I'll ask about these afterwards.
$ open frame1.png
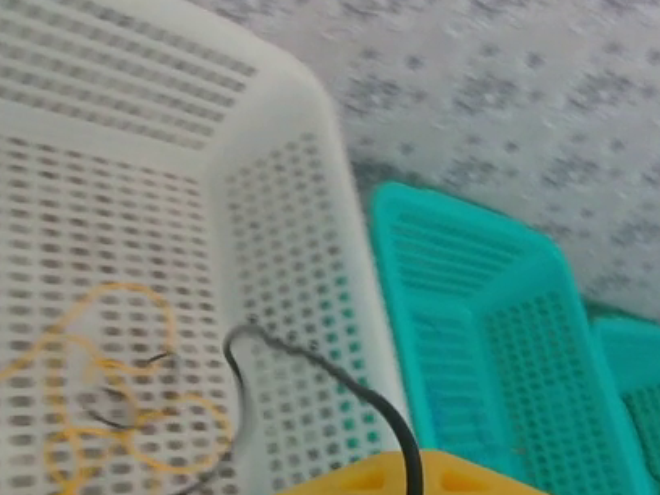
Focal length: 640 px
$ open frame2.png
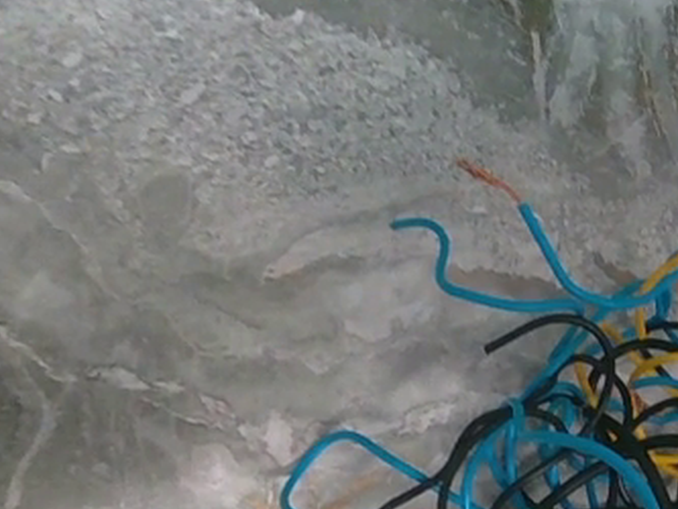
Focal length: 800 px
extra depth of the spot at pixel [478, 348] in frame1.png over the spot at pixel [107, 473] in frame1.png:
10.4 in.
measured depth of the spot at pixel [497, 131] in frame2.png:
7.4 in.
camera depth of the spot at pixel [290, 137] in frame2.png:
6.8 in.
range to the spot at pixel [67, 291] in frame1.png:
14.4 in.
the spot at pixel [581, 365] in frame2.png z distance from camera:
7.1 in.
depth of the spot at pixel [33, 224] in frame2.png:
6.2 in.
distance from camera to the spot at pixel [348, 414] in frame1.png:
14.3 in.
